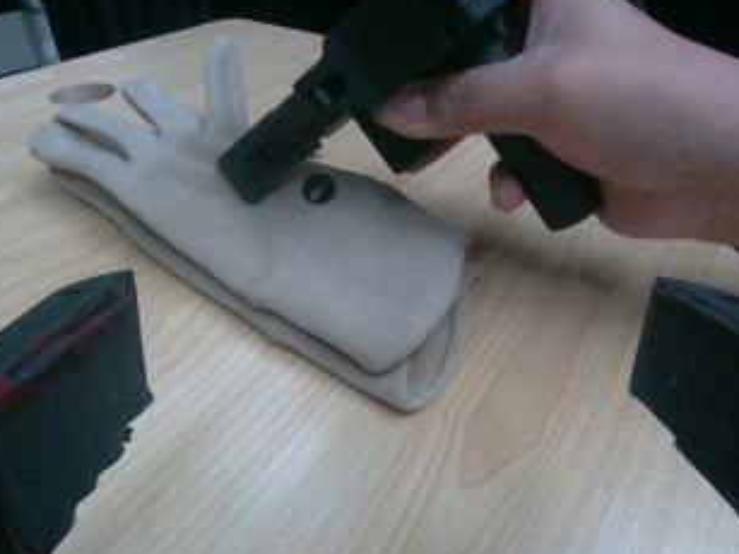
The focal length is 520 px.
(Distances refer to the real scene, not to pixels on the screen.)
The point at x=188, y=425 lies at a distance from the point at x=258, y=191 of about ten centimetres.
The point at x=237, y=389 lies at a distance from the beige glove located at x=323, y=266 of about six centimetres.
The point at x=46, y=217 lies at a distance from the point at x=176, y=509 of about nineteen centimetres.
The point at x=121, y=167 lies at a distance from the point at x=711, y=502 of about twenty-six centimetres.
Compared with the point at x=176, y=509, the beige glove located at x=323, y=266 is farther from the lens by six centimetres.
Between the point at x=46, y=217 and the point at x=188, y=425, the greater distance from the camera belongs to the point at x=46, y=217.
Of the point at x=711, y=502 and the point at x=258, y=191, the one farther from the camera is the point at x=258, y=191.
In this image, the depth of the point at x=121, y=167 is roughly twenty-four centimetres.
